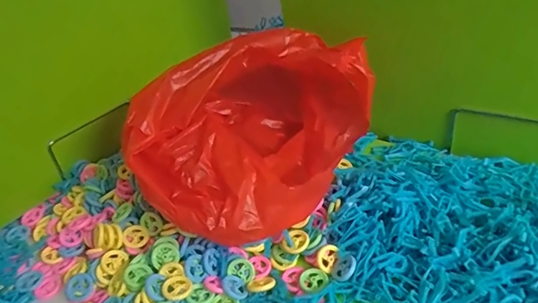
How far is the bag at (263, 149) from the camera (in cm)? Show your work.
Endpoints: (122, 133), (366, 133)
Actual size ≈ 28.7 cm
Apparent size = 366 − 122 = 244 px
Focal length ≈ 410 px
Depth = focal length × actual size ÷ apparent size = 410 × 28.7 ÷ 244 = 48.2 cm
